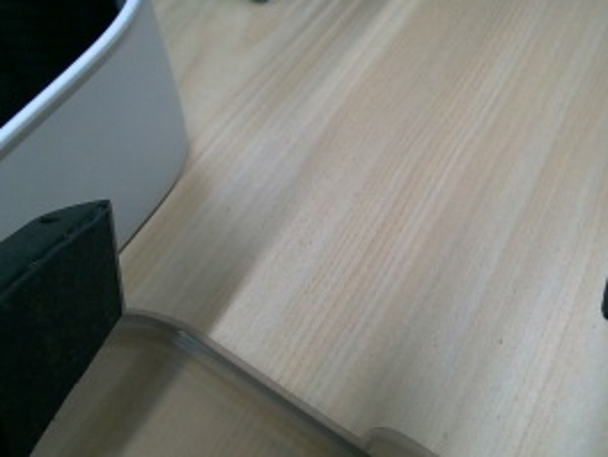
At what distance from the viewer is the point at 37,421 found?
0.067 meters

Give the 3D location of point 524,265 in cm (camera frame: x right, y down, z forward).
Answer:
(7.7, 1.3, 17.1)

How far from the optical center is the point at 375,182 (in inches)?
7.35

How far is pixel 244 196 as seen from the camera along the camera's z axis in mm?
186

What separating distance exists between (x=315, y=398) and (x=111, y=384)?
0.063m

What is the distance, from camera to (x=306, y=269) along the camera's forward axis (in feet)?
0.566

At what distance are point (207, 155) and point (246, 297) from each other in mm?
60

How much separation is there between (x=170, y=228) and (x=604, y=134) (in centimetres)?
17.4

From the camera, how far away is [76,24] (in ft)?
0.436

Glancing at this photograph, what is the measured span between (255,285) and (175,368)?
0.036 m

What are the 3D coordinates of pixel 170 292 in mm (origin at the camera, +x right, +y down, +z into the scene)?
(-45, 22, 170)

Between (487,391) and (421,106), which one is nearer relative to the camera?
(487,391)

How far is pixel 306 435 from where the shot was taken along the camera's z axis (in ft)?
0.488

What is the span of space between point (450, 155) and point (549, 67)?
6.7 cm

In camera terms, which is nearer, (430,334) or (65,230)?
(65,230)

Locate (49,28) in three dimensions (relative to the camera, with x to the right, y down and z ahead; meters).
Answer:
(-0.064, -0.050, 0.126)

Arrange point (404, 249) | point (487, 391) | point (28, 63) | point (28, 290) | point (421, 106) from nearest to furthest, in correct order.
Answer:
1. point (28, 290)
2. point (28, 63)
3. point (487, 391)
4. point (404, 249)
5. point (421, 106)

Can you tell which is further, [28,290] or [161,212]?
[161,212]

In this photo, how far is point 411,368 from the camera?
0.157m

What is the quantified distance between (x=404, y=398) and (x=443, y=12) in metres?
0.172

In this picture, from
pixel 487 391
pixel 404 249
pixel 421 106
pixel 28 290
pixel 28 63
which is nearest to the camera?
pixel 28 290

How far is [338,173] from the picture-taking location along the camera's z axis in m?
0.189

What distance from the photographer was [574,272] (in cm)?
16.9
